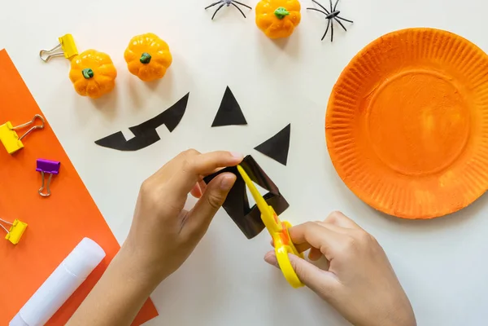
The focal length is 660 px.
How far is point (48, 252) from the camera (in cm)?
64.6
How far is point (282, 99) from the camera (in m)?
0.628
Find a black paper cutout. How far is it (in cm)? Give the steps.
Pixel: (146, 129)
Edges: (104, 147), (185, 109)
Size in the image = sqrt((185 - 104)^2 + (147 - 109)^2) = 89 px
True size: about 8.6 cm
Distance = focal length * true size / size in the image = 660 * 8.6 / 89 = 63.8 cm
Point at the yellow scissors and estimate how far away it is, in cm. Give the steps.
Pixel: (275, 232)
Edges: (239, 165), (301, 286)
Size in the image = sqrt((301 - 239)^2 + (286 - 165)^2) = 136 px
True size: about 11.8 cm
Distance = focal length * true size / size in the image = 660 * 11.8 / 136 = 57.3 cm
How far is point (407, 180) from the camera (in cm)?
62.3
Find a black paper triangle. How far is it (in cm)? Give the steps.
Pixel: (277, 146)
Edges: (268, 156), (290, 124)
Size in the image = sqrt((290 - 268)^2 + (156 - 124)^2) = 39 px
True size: about 3.7 cm
Distance = focal length * true size / size in the image = 660 * 3.7 / 39 = 62.6 cm
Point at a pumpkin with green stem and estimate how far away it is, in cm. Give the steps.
Pixel: (93, 73)
Edges: (78, 55), (107, 92)
Size in the image = sqrt((107 - 78)^2 + (92 - 55)^2) = 47 px
True size: about 4.5 cm
Distance = focal length * true size / size in the image = 660 * 4.5 / 47 = 63.2 cm
